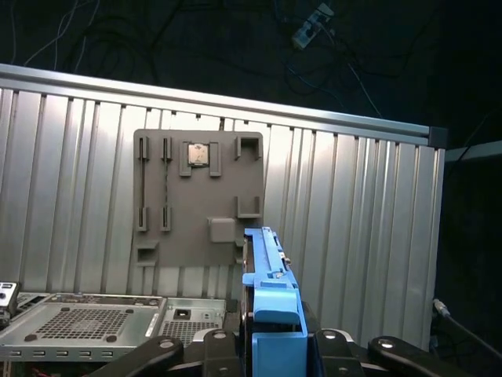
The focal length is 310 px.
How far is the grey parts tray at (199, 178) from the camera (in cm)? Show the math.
Actual span: about 21.5 cm
Edge pixels: (197, 265), (198, 131)
Span in the image = sqrt((198 - 197)^2 + (265 - 131)^2) = 134 px
Depth = focal length * actual span / span in the image = 310 * 21.5 / 134 = 49.7 cm
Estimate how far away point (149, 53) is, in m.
1.29
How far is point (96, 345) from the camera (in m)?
0.32
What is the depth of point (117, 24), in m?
1.28
